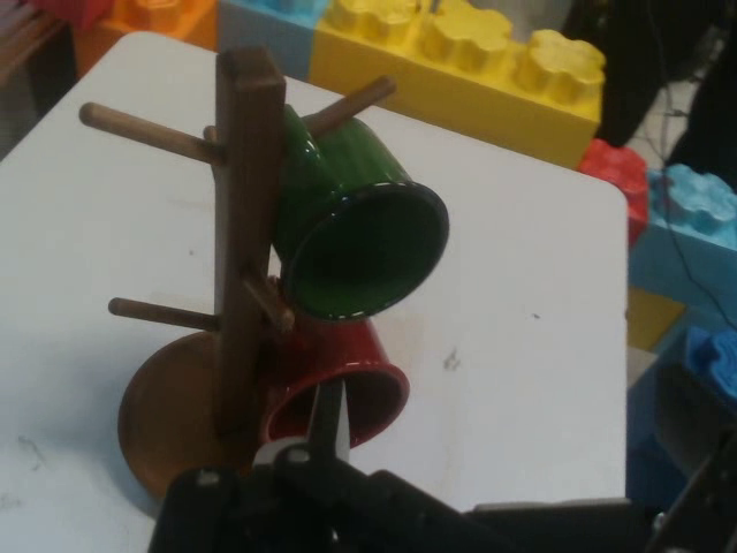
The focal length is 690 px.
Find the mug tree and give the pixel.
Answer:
[248, 230]

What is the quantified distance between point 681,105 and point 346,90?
1.349 m

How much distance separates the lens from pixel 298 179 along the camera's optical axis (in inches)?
12.54

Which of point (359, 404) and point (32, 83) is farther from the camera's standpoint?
point (32, 83)

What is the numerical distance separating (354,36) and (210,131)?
30.74 inches

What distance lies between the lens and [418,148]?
77.1 centimetres

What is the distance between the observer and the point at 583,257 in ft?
2.334

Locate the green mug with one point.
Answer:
(356, 230)

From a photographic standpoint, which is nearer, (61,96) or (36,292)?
(36,292)

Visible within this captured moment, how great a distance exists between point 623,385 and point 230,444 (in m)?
0.345

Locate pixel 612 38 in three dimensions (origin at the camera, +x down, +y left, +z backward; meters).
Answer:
(-0.398, -0.406, -1.178)

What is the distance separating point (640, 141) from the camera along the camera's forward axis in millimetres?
1931

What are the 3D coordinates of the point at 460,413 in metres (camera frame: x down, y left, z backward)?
(0.111, -0.073, -0.563)

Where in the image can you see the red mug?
[351, 392]

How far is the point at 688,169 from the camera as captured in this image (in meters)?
1.213

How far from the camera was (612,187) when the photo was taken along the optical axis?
79.4 cm

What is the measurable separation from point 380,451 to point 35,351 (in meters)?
0.267

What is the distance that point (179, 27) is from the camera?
3.283 ft

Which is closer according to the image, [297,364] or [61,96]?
[297,364]

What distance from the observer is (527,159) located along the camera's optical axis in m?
0.796
